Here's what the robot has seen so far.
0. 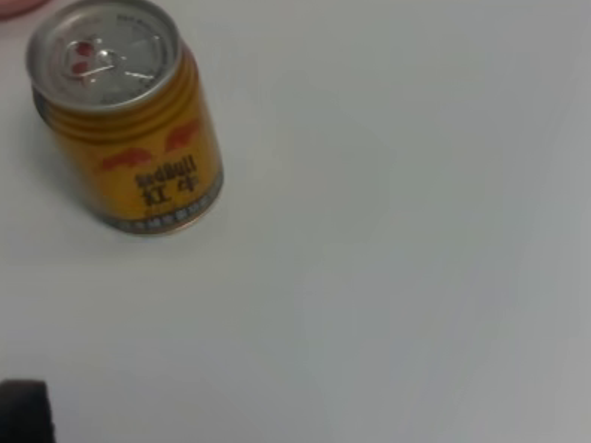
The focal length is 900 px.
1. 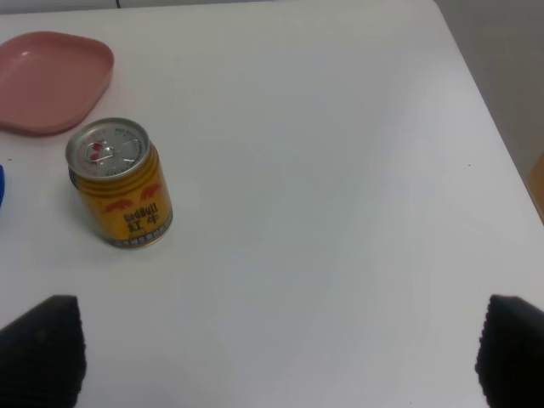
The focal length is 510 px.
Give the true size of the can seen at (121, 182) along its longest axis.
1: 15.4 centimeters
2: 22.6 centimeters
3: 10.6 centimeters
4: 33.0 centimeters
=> 3
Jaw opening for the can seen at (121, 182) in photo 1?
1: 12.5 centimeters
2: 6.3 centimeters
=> 2
